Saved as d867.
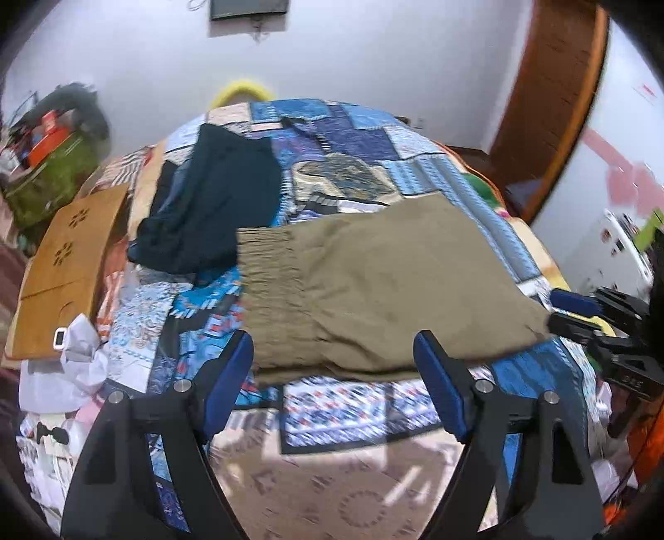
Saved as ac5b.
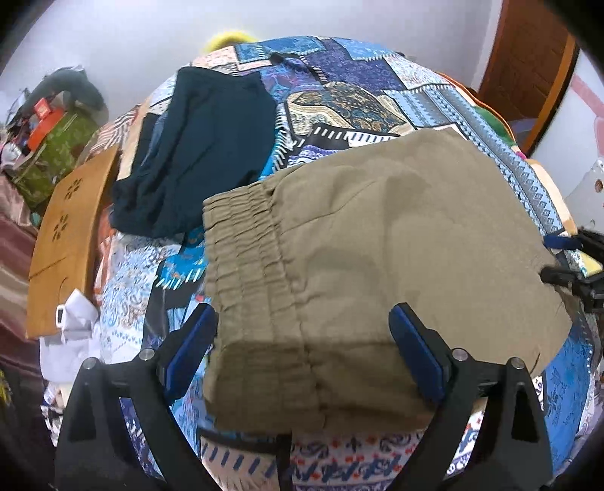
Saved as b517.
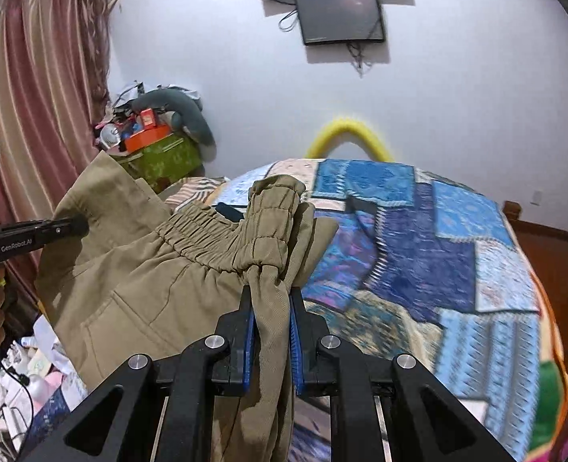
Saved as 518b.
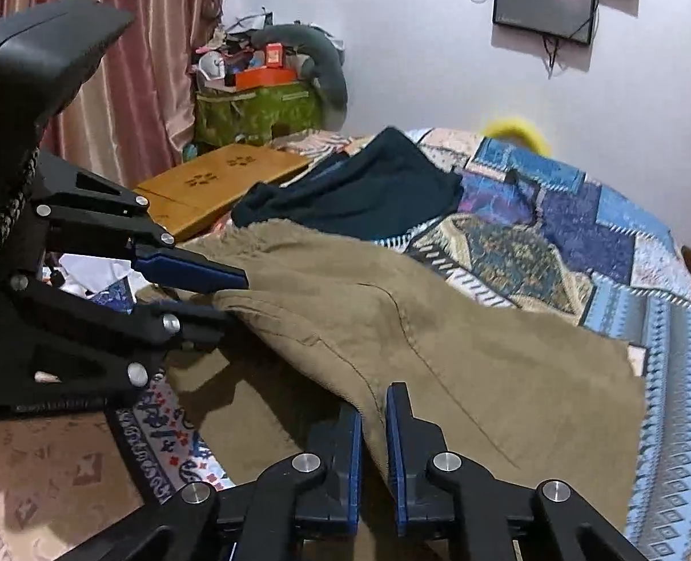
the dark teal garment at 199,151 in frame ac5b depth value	30 cm
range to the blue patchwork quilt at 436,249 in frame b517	40 cm
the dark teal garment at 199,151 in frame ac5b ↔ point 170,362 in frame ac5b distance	32 cm
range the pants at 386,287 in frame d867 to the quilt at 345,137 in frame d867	57 cm
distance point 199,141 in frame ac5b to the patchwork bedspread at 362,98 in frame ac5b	27 cm
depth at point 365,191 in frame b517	55 cm
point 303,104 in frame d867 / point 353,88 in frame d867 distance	87 cm
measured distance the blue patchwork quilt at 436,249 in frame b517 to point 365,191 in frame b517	22 cm
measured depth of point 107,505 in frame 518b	11 cm
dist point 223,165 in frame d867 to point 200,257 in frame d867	20 cm
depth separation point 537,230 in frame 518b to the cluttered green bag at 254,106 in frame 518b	92 cm
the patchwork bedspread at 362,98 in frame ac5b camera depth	32 cm
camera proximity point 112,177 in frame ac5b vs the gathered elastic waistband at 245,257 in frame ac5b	the gathered elastic waistband at 245,257 in frame ac5b
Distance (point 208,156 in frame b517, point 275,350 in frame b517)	173 cm
